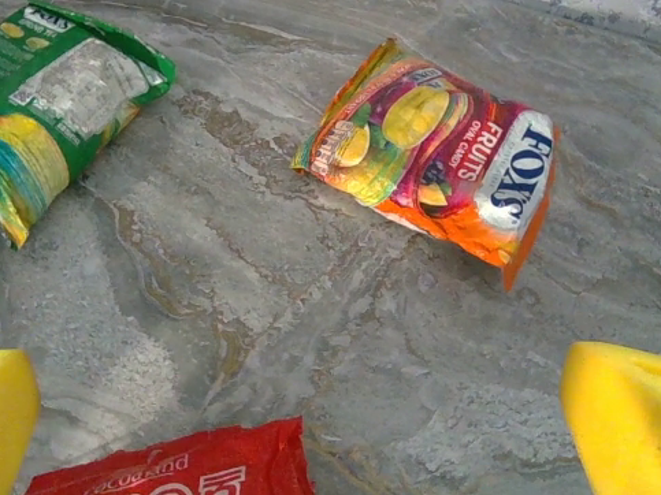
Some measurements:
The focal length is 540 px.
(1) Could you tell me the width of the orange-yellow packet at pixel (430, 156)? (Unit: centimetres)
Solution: It measures about 10.5 centimetres.
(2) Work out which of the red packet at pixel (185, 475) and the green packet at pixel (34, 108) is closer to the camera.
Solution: The red packet is in front.
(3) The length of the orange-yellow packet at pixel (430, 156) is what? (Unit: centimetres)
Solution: 15.1 centimetres or so.
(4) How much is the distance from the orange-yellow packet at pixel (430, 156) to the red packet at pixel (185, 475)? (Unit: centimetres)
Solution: 21.6 centimetres or so.
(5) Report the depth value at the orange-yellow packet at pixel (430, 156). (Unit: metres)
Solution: The depth is 0.327 metres.
